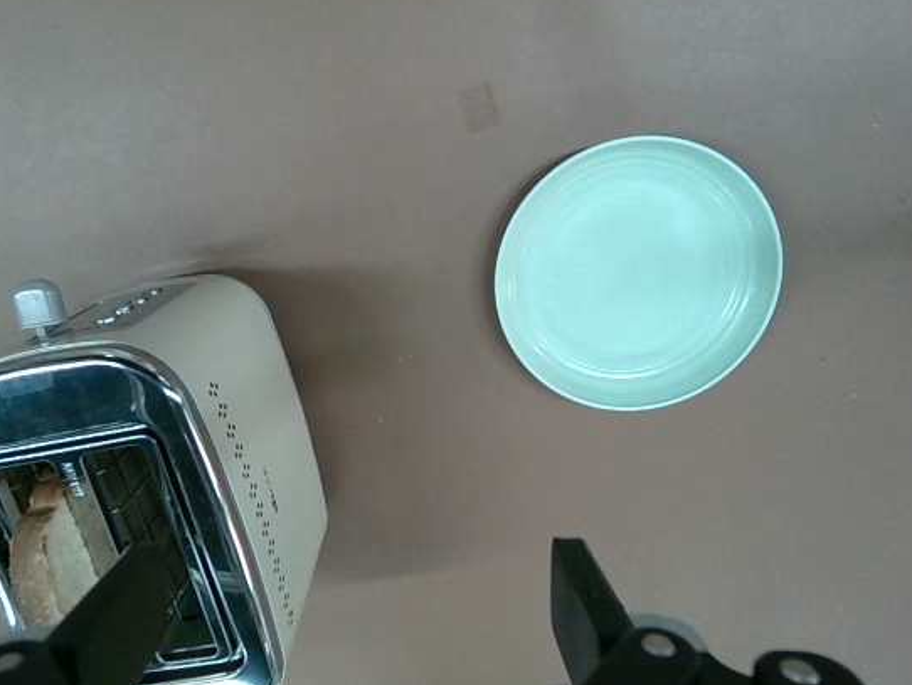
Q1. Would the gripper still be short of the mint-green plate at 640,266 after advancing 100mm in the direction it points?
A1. Yes

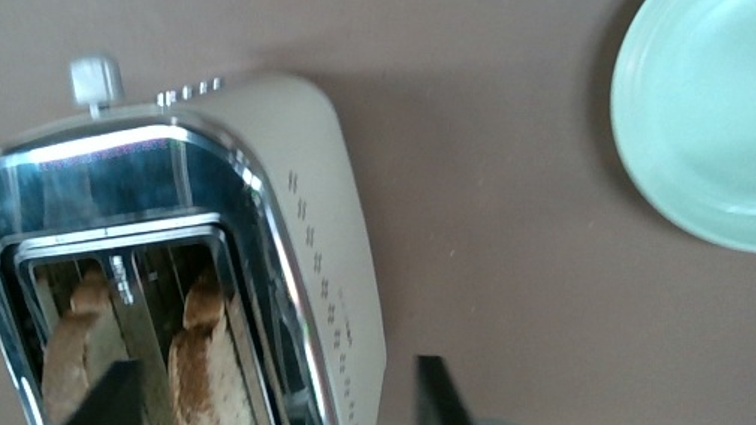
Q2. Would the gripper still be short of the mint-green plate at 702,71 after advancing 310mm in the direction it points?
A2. No

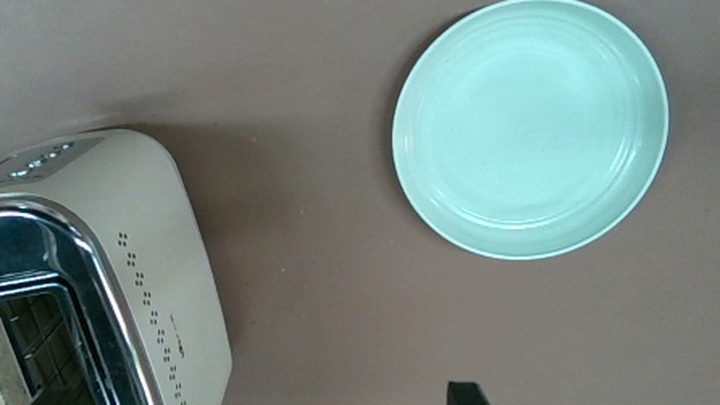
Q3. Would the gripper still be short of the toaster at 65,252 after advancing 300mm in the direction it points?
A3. No

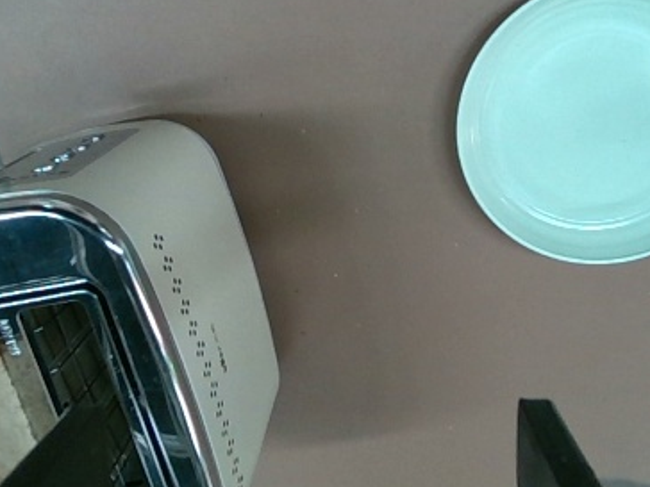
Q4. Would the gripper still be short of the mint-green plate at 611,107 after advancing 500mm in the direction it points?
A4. No

